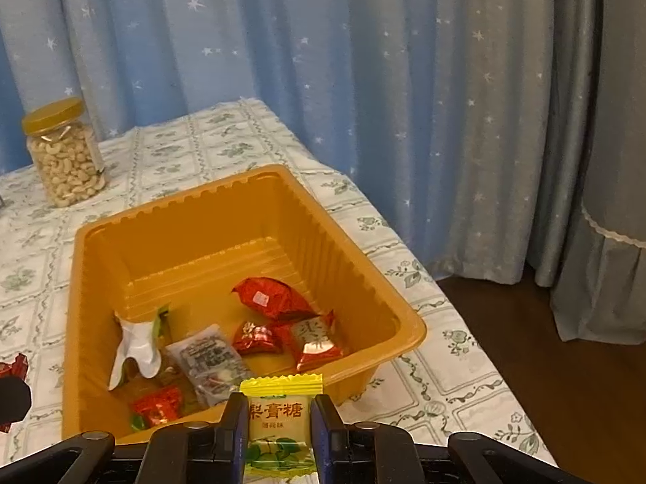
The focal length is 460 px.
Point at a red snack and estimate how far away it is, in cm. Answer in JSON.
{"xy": [268, 295], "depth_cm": 34.1}
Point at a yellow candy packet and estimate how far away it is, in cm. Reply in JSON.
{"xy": [278, 448], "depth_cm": 13.1}
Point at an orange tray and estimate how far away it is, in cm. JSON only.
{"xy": [182, 249], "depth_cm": 43.5}
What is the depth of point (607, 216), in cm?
94.9
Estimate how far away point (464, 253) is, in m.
1.359
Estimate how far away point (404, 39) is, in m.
0.807
